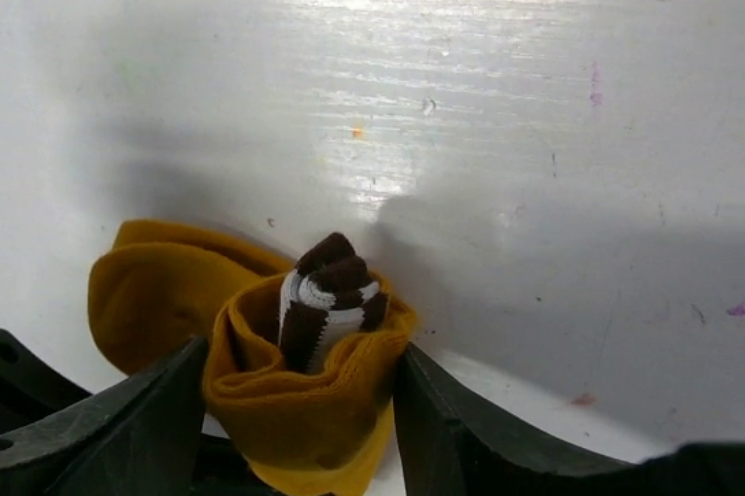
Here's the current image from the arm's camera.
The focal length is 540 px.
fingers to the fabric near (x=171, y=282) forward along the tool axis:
0.04 meters.
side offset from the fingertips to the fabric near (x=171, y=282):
0.05 meters left.
